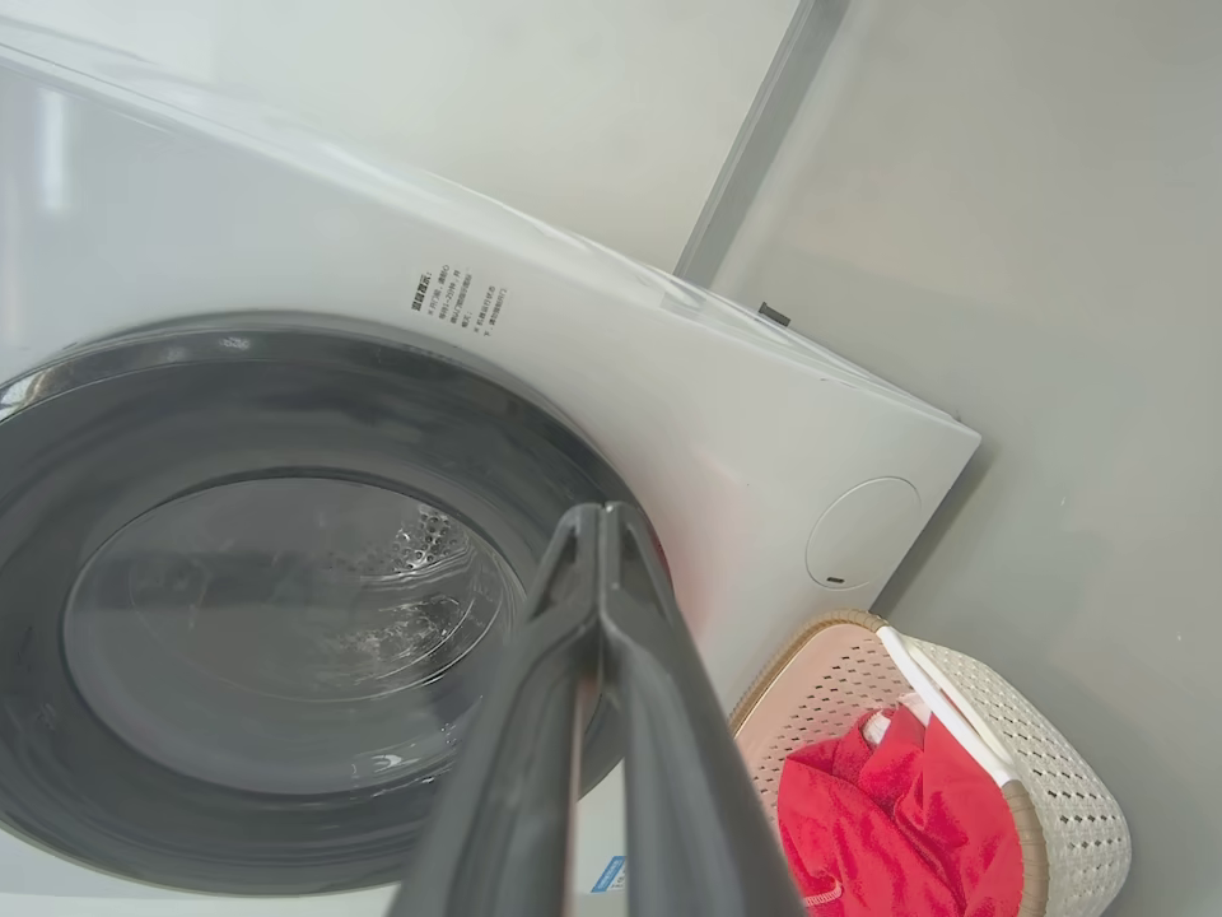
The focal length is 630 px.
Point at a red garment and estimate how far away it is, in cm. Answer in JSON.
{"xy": [894, 810], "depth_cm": 46.0}
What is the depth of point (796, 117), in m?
0.967
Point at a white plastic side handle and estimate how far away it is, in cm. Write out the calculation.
Position in the image: (996, 766)
Edge pixels: (878, 629), (1007, 782)
Size in the image = sqrt((1007 - 878)**2 + (782 - 629)**2) = 200 px
Real size ~ 11.5 cm
Depth = focal length * real size / size in the image = 630 * 11.5 / 200 = 36.2 cm
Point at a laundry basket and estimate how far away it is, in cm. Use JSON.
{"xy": [848, 666], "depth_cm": 47.9}
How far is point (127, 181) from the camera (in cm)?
29.2
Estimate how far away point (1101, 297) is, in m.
0.484
